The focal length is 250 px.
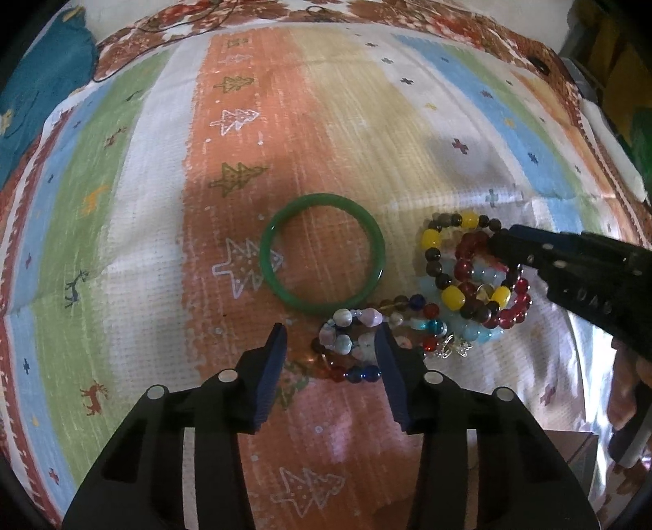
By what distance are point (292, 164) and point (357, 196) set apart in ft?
0.170

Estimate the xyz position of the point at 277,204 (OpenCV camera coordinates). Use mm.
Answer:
(-33, -41, 153)

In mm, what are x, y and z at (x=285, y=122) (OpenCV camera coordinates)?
(-37, -121, 178)

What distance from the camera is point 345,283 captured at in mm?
143

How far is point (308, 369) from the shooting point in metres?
0.125

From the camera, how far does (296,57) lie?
0.219 m

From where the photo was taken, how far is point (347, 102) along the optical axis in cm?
19.3

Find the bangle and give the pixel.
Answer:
[322,265]

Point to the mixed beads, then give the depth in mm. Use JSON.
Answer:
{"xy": [356, 345], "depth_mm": 132}

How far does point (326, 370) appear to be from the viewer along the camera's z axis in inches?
4.97

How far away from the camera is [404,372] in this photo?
7.9 centimetres

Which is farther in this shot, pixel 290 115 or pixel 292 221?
pixel 290 115

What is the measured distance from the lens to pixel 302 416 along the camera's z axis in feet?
0.378

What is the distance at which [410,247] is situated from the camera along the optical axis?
152 mm

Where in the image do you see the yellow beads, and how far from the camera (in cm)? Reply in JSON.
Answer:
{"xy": [452, 296], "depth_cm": 12.9}

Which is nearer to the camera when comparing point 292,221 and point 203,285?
point 203,285

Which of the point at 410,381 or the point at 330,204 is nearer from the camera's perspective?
the point at 410,381

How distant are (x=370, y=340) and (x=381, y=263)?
4.6cm

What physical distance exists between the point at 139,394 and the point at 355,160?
0.213 meters
